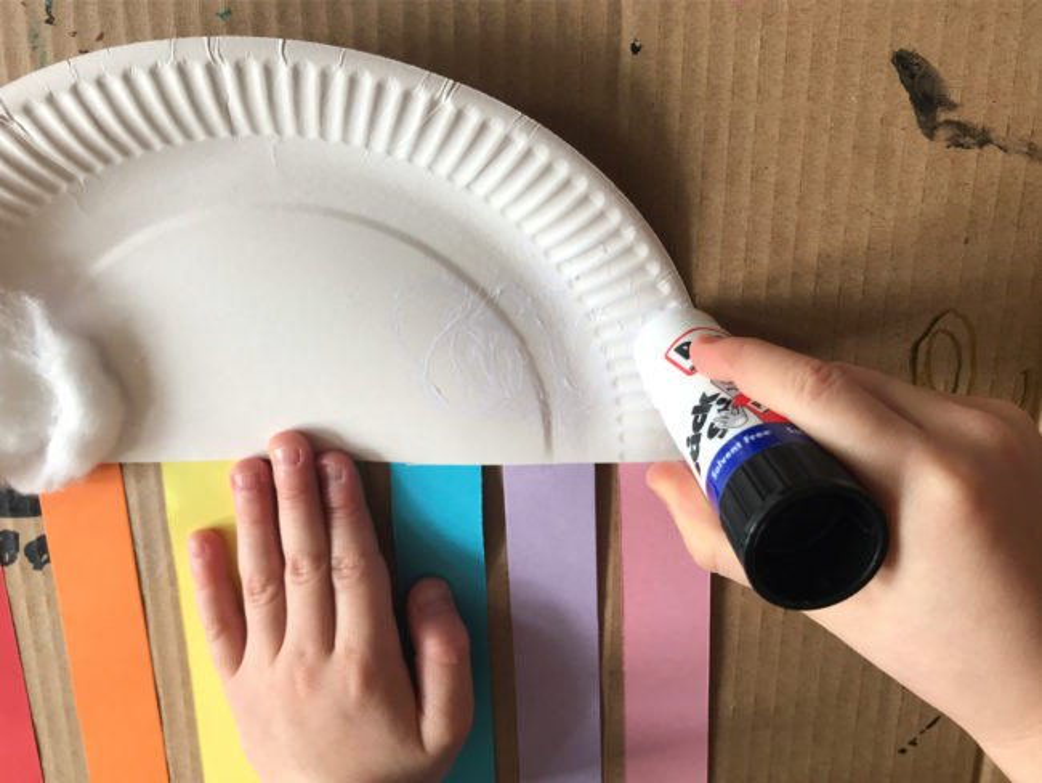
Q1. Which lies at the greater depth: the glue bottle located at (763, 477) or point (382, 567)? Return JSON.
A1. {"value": "point (382, 567)"}

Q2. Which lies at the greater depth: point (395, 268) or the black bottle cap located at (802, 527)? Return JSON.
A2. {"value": "point (395, 268)"}

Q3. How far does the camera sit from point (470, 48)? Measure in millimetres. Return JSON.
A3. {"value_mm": 276}

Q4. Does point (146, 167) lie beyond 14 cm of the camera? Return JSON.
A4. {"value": true}

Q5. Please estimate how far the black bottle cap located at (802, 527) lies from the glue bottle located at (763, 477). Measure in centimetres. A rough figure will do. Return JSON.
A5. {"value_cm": 2}

